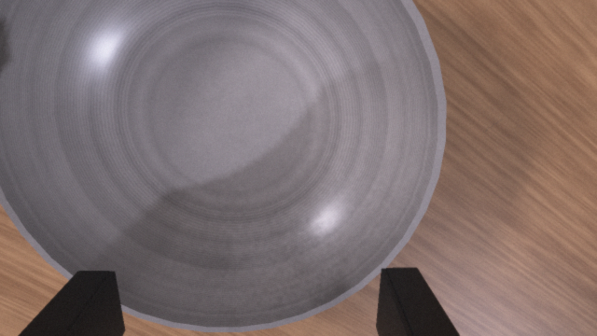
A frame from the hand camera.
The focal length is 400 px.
Prompt: How much farther off is point 504,248 than the bowl near 219,148? Give it in millimetres.
Response: 31 mm

Prompt: How much distance separates the camera from point 146,21? Give it in millimetres.
Response: 162 mm

Prompt: If I'm looking through this camera, how far away is point 294,136? Give it in millimetres.
Response: 187 mm

Prompt: What's the z-distance of point 269,113 from the camera? Give it in millimetres.
Response: 182 mm

Prompt: does point 48,277 sit closer to the lens than point 17,130 does
Return a boolean.
Response: false

